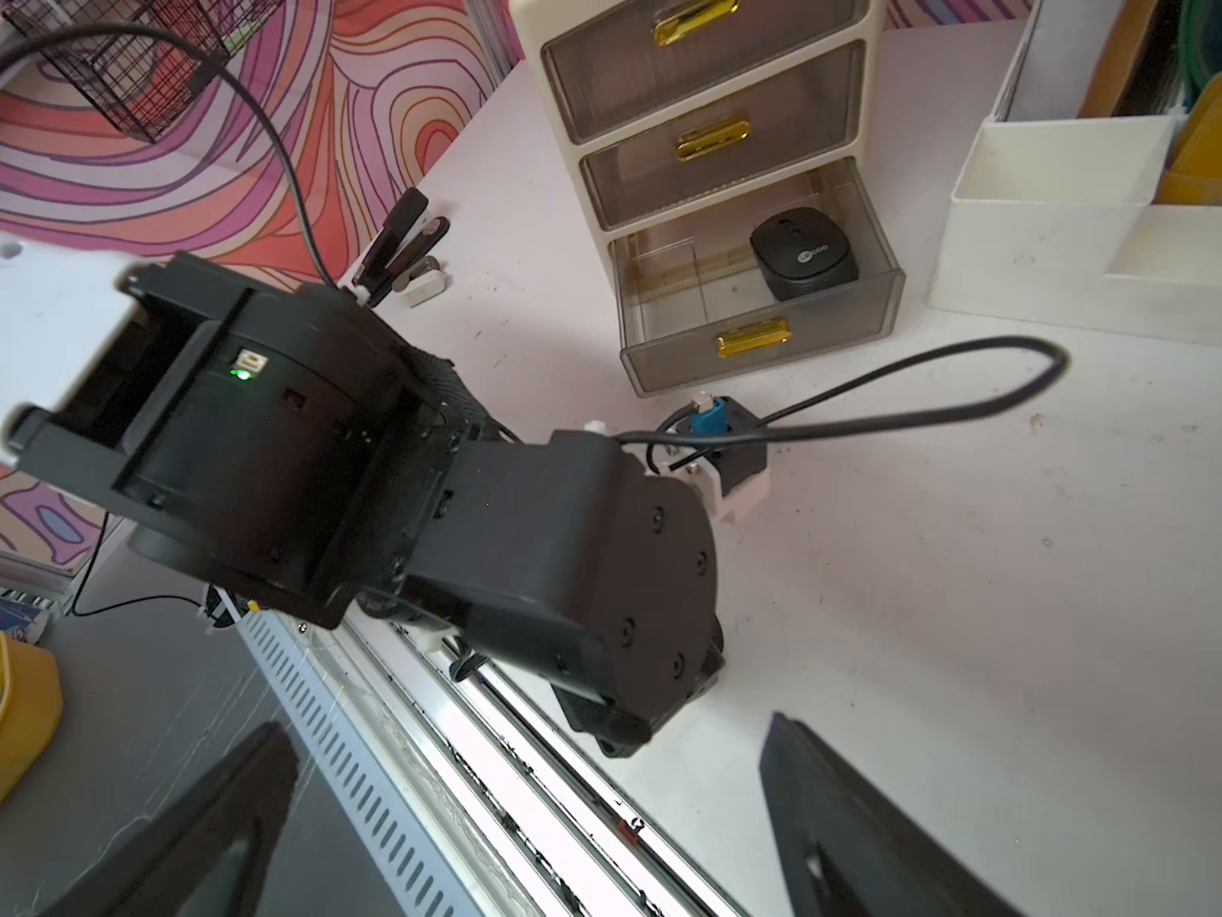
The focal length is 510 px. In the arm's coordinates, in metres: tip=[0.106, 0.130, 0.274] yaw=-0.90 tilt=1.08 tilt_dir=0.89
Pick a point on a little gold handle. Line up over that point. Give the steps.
Little gold handle: pixel (704, 141)
Spot straight below the gripper: (711, 797)
Gap right in the image: about 0.077 m
Gap up in the image: about 0.385 m
Image right, in the arm's axes = (cos(yaw), sin(yaw)) = (cos(-0.90), sin(-0.90)) = (0.622, -0.783)
Image up, in the arm's axes = (-sin(yaw), cos(yaw)) = (0.783, 0.622)
Move = gap right * image right + gap up * image up = 0.077 * (0.622, -0.783) + 0.385 * (0.783, 0.622) = (0.349, 0.179) m
New position = tip + move = (0.106, 0.130) + (0.349, 0.179) = (0.455, 0.309) m
Length of the move = sqrt(0.349^2 + 0.179^2) = 0.392 m
Lined up before moving (within 0.02 m)? 0.392 >= 0.02, so no
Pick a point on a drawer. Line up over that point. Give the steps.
Drawer: pixel (780, 122)
Spot straight below the gripper: (711, 797)
Gap right in the image: about 0.132 m
Gap up in the image: about 0.391 m
Image right, in the arm's axes = (cos(yaw), sin(yaw)) = (cos(-0.90), sin(-0.90)) = (0.622, -0.783)
Image up, in the arm's axes = (-sin(yaw), cos(yaw)) = (0.783, 0.622)
Move = gap right * image right + gap up * image up = 0.132 * (0.622, -0.783) + 0.391 * (0.783, 0.622) = (0.388, 0.140) m
New position = tip + move = (0.106, 0.130) + (0.388, 0.140) = (0.494, 0.270) m
Length of the move = sqrt(0.388^2 + 0.140^2) = 0.412 m
Lined up before moving (within 0.02 m)? 0.412 >= 0.02, so no
